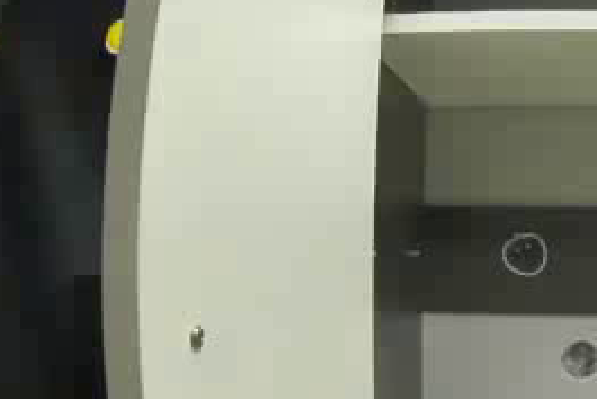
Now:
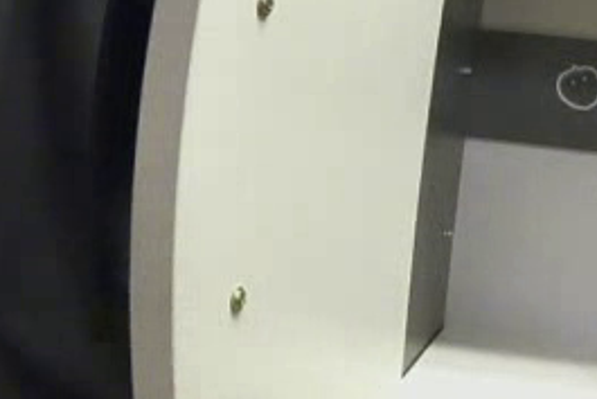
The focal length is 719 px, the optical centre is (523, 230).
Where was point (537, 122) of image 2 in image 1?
[488, 293]
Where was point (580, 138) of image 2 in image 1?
[531, 303]
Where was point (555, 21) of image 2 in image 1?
[493, 191]
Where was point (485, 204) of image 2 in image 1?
[447, 374]
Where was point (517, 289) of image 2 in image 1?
out of view
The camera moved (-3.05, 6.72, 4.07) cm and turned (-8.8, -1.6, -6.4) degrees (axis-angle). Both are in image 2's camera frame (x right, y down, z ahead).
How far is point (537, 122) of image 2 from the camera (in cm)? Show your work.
Same point in image 1: (488, 293)
Lens distortion: too large to triangulate
Estimated depth ≈ 67.9 cm
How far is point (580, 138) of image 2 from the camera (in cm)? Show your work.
Same point in image 1: (531, 303)
Lens distortion: too large to triangulate
Estimated depth ≈ 67.9 cm
